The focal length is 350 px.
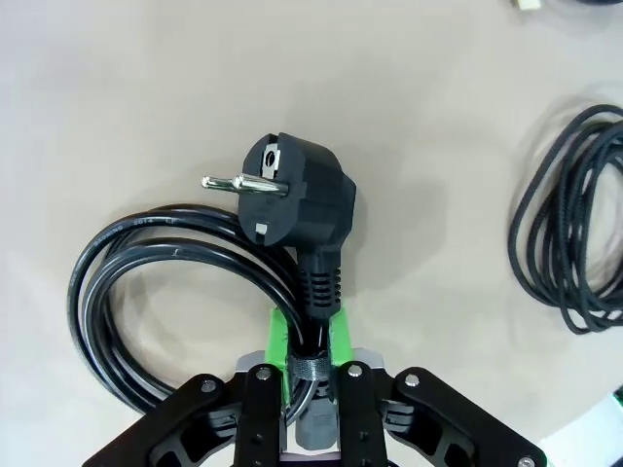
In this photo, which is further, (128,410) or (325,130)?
(128,410)

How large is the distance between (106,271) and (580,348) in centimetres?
29.9

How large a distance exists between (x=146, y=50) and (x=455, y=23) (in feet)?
0.430

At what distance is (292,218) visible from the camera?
108 mm

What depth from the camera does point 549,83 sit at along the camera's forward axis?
134mm

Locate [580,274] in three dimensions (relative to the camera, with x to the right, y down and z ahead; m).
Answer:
(0.125, 0.016, 0.129)

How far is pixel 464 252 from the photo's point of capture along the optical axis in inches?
6.29

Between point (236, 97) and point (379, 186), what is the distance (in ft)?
0.227

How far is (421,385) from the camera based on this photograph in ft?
0.322

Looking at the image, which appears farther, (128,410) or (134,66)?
(128,410)

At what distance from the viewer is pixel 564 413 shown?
0.725ft

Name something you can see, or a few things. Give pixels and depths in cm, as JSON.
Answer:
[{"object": "round two-pin plug", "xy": [293, 195], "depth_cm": 10.7}]

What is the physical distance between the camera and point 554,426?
0.741 feet

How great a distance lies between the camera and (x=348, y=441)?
0.258 feet

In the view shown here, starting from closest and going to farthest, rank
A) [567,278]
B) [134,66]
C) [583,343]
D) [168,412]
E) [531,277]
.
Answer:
[168,412]
[134,66]
[567,278]
[531,277]
[583,343]

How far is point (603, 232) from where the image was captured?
164 millimetres

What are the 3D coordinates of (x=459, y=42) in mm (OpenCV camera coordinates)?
(65, -86, 127)

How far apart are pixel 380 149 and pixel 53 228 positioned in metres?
0.157
